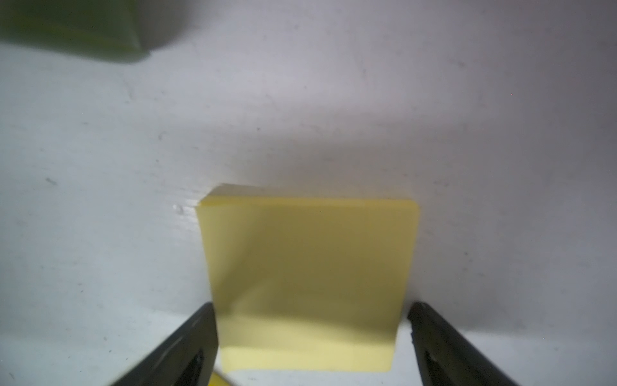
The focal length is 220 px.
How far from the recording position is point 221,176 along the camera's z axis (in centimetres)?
6.9

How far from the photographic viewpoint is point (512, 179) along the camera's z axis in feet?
0.220

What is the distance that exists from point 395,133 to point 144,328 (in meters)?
0.123

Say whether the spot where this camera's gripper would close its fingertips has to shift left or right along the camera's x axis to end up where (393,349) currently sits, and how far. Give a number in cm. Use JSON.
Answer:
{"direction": "right", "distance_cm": 3.2}

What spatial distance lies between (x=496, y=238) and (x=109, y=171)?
12.9 centimetres

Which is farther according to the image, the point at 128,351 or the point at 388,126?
the point at 128,351

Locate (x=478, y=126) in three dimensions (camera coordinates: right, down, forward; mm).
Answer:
(48, -17, 62)

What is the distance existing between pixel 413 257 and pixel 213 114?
0.079 metres

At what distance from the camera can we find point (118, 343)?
0.096 m

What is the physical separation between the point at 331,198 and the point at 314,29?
44 millimetres

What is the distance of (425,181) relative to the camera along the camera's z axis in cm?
6.8

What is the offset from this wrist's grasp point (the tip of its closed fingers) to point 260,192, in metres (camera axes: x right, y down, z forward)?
(-0.017, -0.051, -0.025)

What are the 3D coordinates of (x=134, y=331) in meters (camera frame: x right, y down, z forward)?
(-0.076, 0.056, 0.094)

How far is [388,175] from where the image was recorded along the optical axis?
0.068 metres

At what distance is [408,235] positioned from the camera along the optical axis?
0.069m

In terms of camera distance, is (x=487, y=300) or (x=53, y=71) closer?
(x=53, y=71)

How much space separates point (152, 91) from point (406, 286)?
0.335 ft

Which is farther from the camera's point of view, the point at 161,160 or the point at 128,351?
the point at 128,351

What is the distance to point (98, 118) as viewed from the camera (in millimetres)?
62

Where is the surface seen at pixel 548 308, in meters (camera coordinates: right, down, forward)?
(0.093, 0.042, 0.084)

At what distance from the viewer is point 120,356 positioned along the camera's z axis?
99 millimetres

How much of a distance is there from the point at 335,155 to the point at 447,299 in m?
0.069

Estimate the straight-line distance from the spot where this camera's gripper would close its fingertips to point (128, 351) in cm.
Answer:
8.4

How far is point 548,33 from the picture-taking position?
5.4 cm

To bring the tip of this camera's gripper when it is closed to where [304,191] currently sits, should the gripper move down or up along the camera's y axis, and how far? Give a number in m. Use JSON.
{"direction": "up", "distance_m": 0.051}
